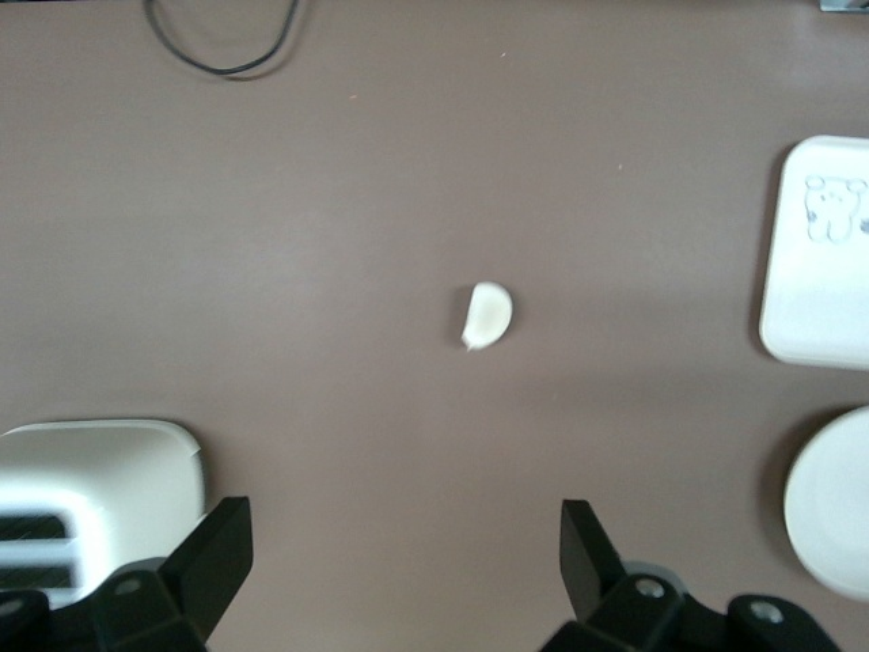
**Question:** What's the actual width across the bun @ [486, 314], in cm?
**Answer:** 4cm

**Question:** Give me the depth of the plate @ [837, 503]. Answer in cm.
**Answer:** 55cm

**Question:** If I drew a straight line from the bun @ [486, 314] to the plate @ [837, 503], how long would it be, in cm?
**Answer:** 42cm

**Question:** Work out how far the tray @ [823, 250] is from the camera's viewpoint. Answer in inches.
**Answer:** 21in

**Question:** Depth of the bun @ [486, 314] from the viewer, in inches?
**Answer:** 21in

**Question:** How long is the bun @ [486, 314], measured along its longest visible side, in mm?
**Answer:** 66mm

